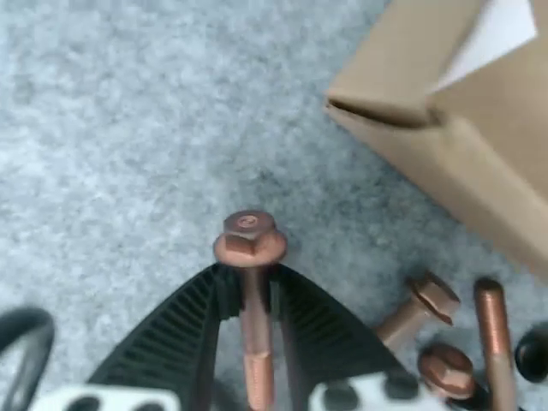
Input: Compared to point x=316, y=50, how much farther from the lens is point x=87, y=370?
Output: 3.1cm.
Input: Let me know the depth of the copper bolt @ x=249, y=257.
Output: 10.3cm.
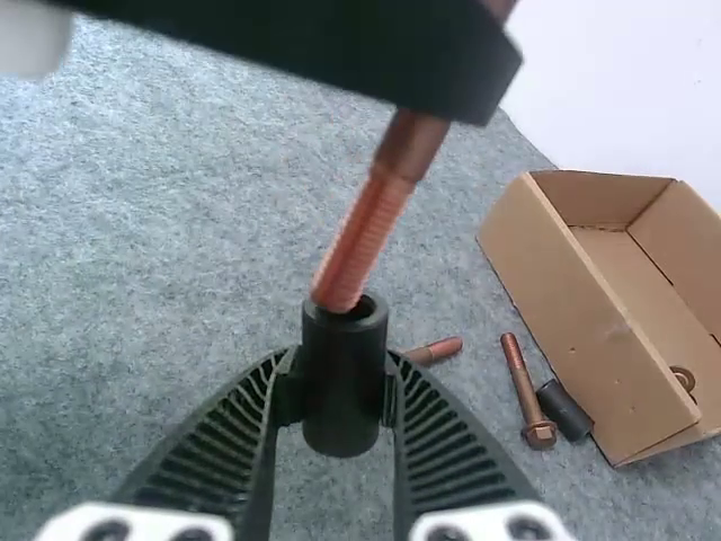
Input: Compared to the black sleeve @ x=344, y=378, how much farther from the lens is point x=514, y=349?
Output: 21.4cm.
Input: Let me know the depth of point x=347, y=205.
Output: 37.0cm.
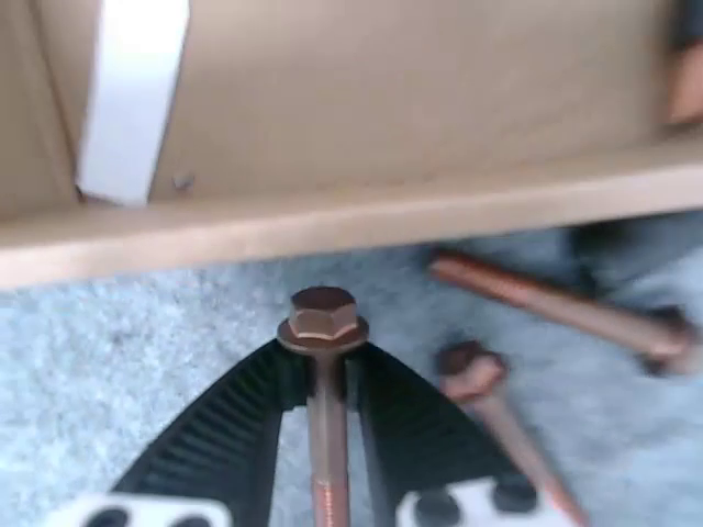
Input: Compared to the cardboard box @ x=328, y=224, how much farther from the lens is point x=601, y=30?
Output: 5.6cm.
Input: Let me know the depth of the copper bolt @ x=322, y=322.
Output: 10.8cm.
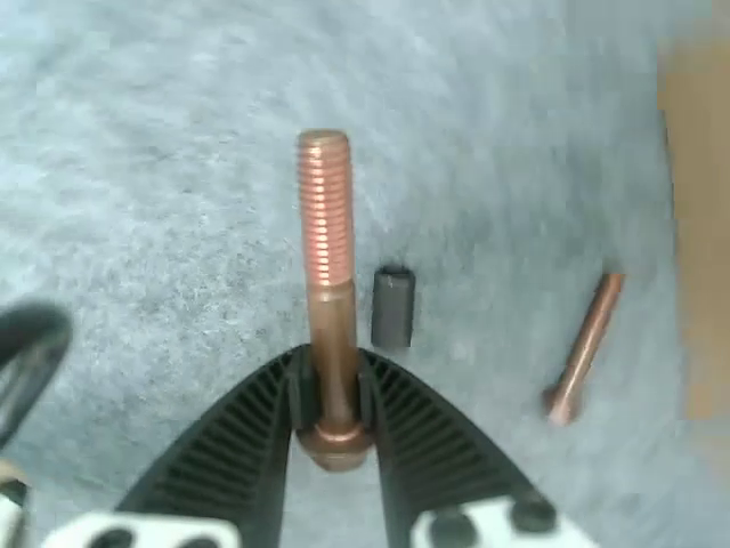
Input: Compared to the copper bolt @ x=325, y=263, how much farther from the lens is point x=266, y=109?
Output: 8.3cm.
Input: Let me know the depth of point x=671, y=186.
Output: 22.9cm.
